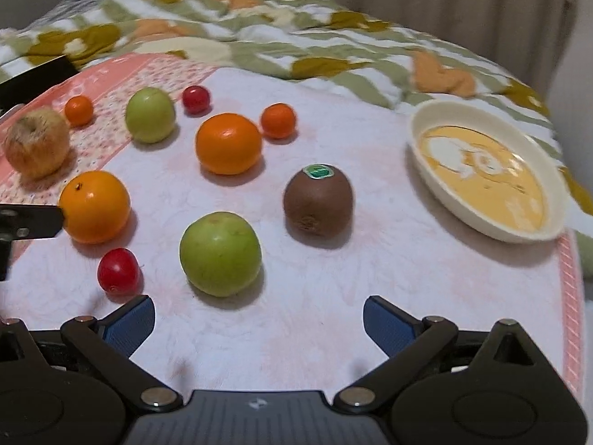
Prompt: To end up at the green apple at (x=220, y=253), should the cream oval dish at (x=482, y=167) be nudged left or right?
1: left
2: right
Response: 1

Prompt: Against the cream oval dish at (x=482, y=167) as a reference, what is the depth of the green apple relative to the camera? Choose farther or closer.
1: closer
2: farther
Response: 1

Prompt: Relative to the photo, should the cream oval dish at (x=482, y=167) be pushed down or up so it arrives at the green apple?
1: down
2: up
Response: 1

Prompt: Is the green apple under 2 cm across?
1: Yes
2: No
Response: 2

